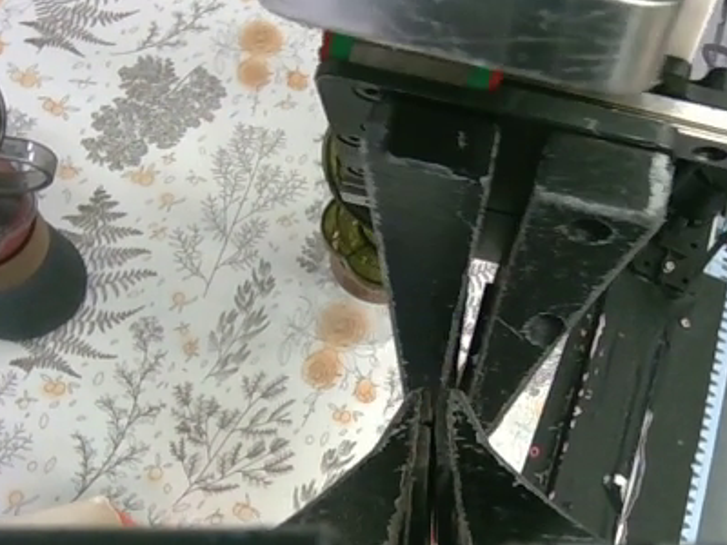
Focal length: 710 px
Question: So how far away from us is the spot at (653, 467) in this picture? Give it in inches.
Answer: 22.0 in

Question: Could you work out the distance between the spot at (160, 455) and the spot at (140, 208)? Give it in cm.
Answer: 20.1 cm

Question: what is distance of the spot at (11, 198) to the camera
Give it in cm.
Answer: 42.4 cm

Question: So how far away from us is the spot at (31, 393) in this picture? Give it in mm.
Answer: 528 mm

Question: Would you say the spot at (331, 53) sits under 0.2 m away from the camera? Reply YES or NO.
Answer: YES

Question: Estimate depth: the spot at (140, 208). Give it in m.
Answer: 0.599 m

